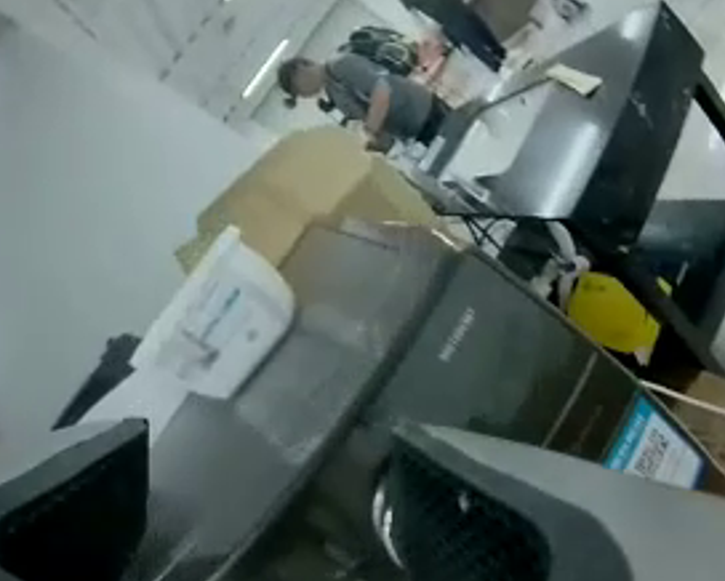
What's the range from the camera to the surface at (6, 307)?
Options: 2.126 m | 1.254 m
1.254 m
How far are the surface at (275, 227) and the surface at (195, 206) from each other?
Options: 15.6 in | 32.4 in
32.4 in
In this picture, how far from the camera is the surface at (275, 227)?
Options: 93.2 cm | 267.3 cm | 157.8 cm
93.2 cm
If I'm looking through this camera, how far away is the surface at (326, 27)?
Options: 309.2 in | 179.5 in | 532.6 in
179.5 in
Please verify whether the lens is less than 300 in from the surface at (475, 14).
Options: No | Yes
Yes
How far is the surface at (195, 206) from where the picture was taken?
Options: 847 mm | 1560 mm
1560 mm
